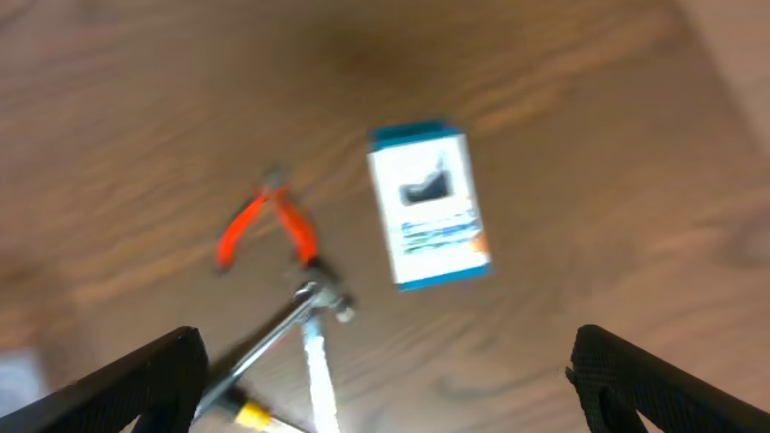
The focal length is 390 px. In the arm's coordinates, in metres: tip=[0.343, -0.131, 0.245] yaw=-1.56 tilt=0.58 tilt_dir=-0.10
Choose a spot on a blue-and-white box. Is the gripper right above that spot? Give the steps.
Blue-and-white box: at (418, 155)
Where the gripper would land: (362, 297)
Error right in the picture: about 0.046 m
Error up in the picture: about 0.124 m
Picture right, in the arm's axes = (cos(yaw), sin(yaw)) = (cos(-1.56), sin(-1.56)) = (0.011, -1.000)
Picture up, in the arm's axes = (-sin(yaw), cos(yaw)) = (1.000, 0.011)
Move = error right * picture right + error up * picture up = 0.046 * (0.011, -1.000) + 0.124 * (1.000, 0.011) = (0.125, -0.045) m
Goal = tip + move = (0.343, -0.131) + (0.125, -0.045) = (0.468, -0.176) m
Distance to move = sqrt(0.125^2 + (-0.045)^2) = 0.133 m
Lined up (within 0.02 m)? 0.133 >= 0.02, so no
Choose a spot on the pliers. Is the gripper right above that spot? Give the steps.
Pliers: at (271, 193)
Where the gripper would land: (362, 297)
Error right in the picture: about -0.083 m
Error up in the picture: about 0.092 m
Picture right, in the arm's axes = (cos(yaw), sin(yaw)) = (cos(-1.56), sin(-1.56)) = (0.011, -1.000)
Picture up, in the arm's axes = (-sin(yaw), cos(yaw)) = (1.000, 0.011)
Move = error right * picture right + error up * picture up = -0.083 * (0.011, -1.000) + 0.092 * (1.000, 0.011) = (0.091, 0.084) m
Goal = tip + move = (0.343, -0.131) + (0.091, 0.084) = (0.434, -0.047) m
Distance to move = sqrt(0.091^2 + 0.084^2) = 0.124 m
Lined up (within 0.02 m)? 0.124 >= 0.02, so no
